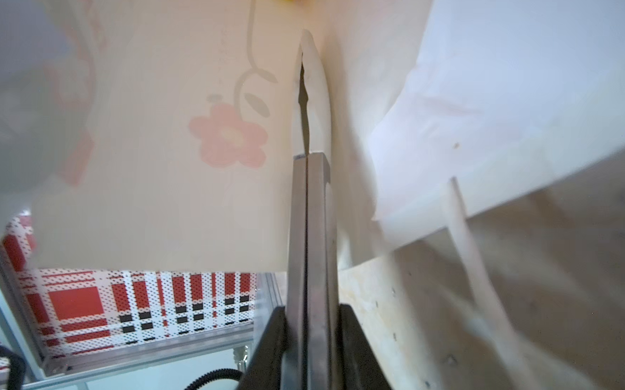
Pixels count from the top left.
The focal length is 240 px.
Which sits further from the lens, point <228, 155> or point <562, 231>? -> Point <228, 155>.
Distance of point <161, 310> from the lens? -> About 20.4 in.
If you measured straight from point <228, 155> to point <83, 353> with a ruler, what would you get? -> About 26.3 in.
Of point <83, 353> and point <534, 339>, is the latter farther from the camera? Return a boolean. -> False
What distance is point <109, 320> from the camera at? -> About 19.3 in.
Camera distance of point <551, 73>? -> About 1.8 in.
